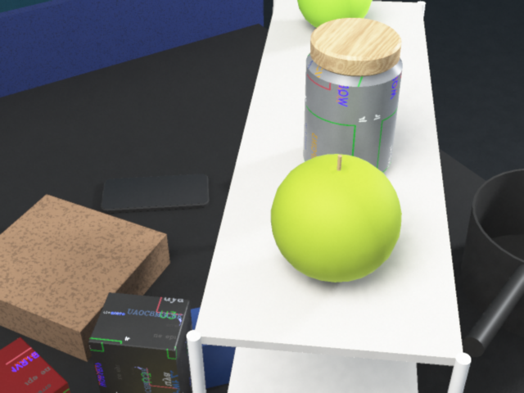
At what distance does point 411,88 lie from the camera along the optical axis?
667mm

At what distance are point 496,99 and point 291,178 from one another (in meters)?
2.425

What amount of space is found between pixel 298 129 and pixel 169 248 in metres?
0.461

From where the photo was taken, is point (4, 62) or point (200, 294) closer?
point (200, 294)

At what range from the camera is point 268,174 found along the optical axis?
56.7 cm

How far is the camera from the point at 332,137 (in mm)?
530

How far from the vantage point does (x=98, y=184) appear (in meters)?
1.144

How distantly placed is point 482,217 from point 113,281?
48.8cm

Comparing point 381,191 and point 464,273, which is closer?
point 381,191

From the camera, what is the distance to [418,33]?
0.751 m

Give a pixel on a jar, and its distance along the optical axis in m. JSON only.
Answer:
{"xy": [352, 91], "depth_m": 0.502}

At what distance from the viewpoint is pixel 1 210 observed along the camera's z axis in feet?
3.603

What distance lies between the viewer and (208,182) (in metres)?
1.144

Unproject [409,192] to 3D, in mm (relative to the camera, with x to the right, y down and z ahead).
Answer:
(109, -3, 548)

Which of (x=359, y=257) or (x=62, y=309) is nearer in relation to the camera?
(x=359, y=257)

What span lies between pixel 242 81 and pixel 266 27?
1.865 metres

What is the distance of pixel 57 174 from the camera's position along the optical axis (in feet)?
3.823

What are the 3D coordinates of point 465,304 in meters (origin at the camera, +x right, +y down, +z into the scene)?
(0.258, 0.137, 0.942)
